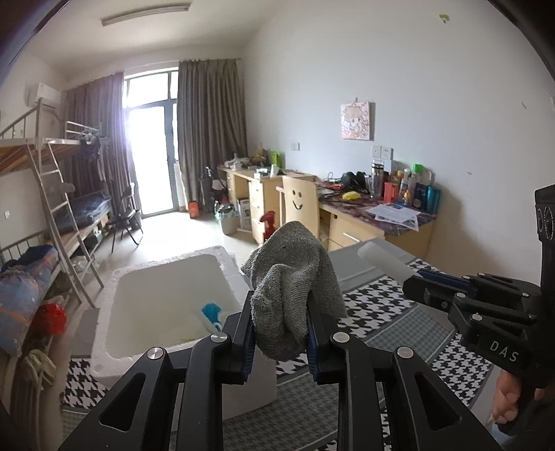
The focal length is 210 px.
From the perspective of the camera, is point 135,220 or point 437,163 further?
point 135,220

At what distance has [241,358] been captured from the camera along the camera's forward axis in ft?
0.232

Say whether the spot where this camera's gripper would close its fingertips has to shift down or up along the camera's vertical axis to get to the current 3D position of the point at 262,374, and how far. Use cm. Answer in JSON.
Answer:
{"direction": "down", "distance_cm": 9.7}

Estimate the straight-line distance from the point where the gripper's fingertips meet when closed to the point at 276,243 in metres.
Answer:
0.035

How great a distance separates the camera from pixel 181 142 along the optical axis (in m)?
2.958

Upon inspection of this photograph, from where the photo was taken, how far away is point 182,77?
2473mm

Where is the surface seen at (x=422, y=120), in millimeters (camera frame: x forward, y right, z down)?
(889, 838, -708)

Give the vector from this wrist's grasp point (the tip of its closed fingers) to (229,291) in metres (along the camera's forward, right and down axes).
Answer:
(0.096, -0.054, 0.020)

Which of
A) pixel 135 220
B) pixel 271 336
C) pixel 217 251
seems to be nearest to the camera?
pixel 271 336

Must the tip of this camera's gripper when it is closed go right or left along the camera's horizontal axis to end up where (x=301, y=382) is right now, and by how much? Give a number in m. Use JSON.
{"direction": "right", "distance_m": 0.033}

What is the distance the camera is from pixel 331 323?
0.300ft

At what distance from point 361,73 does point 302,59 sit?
0.869m

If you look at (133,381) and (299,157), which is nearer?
(133,381)

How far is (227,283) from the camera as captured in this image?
0.227 meters

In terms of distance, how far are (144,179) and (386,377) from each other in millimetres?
3924

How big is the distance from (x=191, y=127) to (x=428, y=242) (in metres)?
3.526

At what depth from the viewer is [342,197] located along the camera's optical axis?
1.138m

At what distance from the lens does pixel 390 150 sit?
1171mm

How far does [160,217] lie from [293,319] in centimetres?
377.2

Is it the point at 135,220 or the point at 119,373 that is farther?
the point at 135,220

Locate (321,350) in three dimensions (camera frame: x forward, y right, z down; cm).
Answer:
(7.4, 1.6, 4.2)

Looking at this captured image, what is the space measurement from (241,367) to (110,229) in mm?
3579

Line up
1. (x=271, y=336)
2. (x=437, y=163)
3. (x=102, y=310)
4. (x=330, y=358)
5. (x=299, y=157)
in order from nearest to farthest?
(x=330, y=358) < (x=271, y=336) < (x=102, y=310) < (x=437, y=163) < (x=299, y=157)

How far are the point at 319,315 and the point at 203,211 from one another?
134.57 inches

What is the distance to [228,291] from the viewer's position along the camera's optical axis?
0.766 feet

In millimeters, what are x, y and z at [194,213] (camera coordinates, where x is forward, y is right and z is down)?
(3098, -1302, -433)

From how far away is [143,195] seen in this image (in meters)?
3.108
